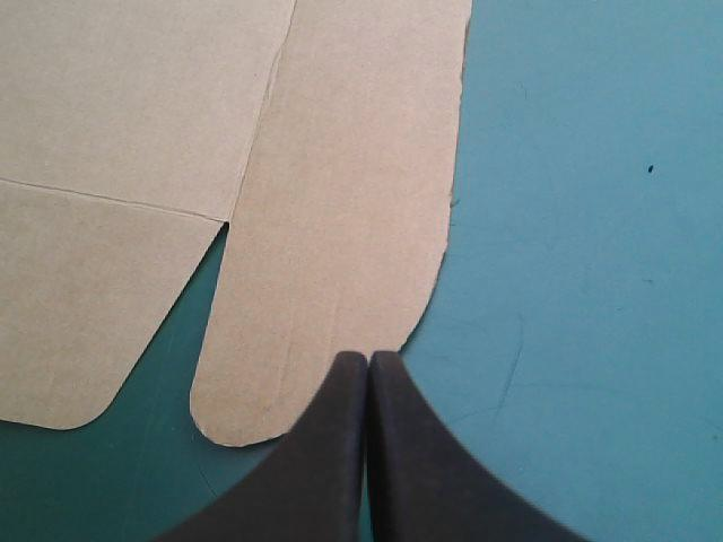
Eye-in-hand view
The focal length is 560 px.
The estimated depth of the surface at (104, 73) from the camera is 11.2 in.
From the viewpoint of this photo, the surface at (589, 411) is 8.5 in away.
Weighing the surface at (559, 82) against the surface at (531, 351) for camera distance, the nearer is the surface at (531, 351).
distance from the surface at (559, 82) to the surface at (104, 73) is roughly 9.0 in
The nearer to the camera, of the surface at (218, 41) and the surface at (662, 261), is the surface at (662, 261).
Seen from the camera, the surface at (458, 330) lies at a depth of 9.0 in.
